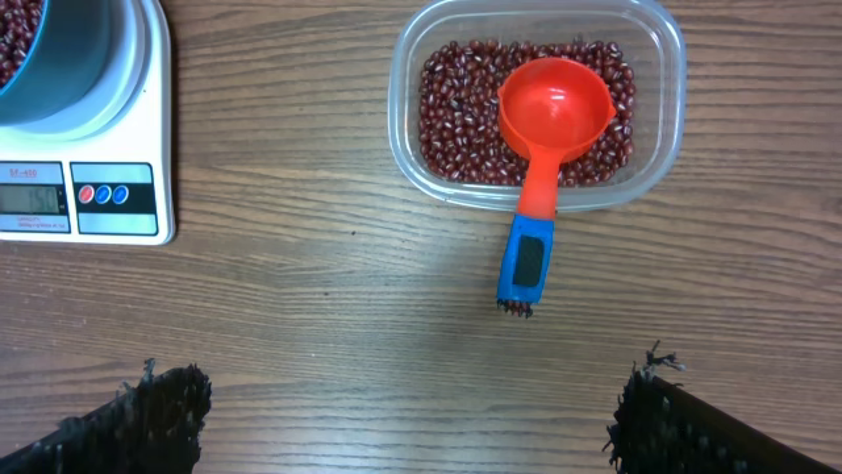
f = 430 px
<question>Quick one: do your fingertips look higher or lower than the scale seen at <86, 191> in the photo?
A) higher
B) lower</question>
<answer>B)</answer>
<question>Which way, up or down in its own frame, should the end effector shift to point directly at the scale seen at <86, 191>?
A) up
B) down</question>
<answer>B)</answer>
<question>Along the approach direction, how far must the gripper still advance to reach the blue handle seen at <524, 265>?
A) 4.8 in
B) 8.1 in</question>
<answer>A)</answer>
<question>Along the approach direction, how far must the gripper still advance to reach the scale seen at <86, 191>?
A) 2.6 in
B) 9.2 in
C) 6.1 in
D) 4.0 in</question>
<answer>B)</answer>
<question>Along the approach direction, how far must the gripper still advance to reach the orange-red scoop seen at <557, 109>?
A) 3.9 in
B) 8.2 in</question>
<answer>B)</answer>
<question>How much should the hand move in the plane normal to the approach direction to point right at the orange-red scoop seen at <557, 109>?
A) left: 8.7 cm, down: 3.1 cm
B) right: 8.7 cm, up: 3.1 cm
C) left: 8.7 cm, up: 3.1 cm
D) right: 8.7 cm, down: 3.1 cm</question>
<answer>B)</answer>
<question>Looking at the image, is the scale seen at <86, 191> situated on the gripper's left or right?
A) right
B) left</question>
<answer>B)</answer>
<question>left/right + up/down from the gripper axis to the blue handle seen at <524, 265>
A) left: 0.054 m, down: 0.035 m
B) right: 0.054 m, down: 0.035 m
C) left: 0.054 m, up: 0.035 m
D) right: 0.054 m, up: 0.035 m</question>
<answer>B)</answer>
